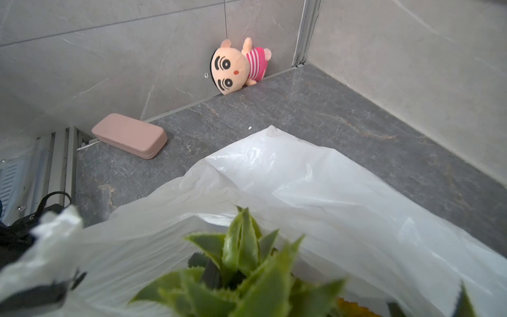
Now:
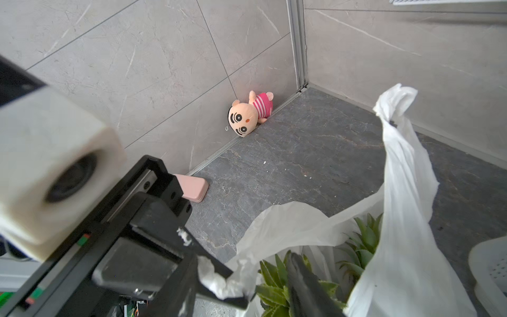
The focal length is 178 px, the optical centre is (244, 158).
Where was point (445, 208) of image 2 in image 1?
[451, 212]
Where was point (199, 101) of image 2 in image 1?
[177, 18]
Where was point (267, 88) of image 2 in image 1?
[265, 46]
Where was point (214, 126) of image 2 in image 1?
[189, 68]
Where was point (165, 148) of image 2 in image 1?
[107, 71]
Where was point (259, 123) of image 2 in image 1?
[247, 84]
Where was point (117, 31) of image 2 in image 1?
out of view
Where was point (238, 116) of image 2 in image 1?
[226, 63]
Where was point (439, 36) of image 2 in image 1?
[488, 20]
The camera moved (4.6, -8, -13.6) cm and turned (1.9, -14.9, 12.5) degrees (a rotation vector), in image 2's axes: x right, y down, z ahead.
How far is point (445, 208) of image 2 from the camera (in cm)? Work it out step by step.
Same point in image 1: (451, 212)
Lens distortion: small
Without the rotation = (451, 212) rotated by (-1.9, 14.9, -12.5) degrees = (629, 171)
Disparity in x = 629 − 445 = 184 px
Pixels from centre = 629 − 244 = 385 px
Depth = (focal length × move right − pixels from centre × move ahead) ÷ disparity = (178 × 4.6 − 385 × (-13.6)) ÷ 184 = (818.8 − (-5236)) ÷ 184 = 6054.8 ÷ 184 = 32.9 cm
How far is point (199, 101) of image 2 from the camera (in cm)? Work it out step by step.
Same point in image 1: (177, 18)
Lens distortion: small, but non-square pixels can throw off triangulation
Estimated depth ≈ 58.9 cm
